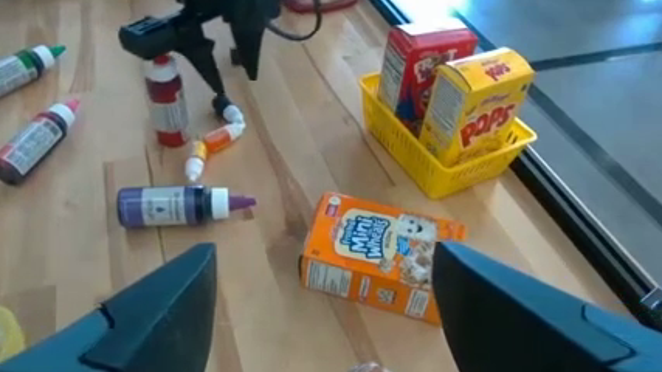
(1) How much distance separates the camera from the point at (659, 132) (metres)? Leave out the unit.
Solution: 2.017
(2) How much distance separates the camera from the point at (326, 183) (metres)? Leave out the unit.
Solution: 0.504
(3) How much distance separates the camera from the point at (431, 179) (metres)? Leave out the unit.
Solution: 0.480
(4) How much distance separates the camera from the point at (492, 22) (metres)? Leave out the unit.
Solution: 2.490
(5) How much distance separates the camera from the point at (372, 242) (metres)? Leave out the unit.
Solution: 0.404
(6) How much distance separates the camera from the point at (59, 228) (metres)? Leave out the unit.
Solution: 0.435
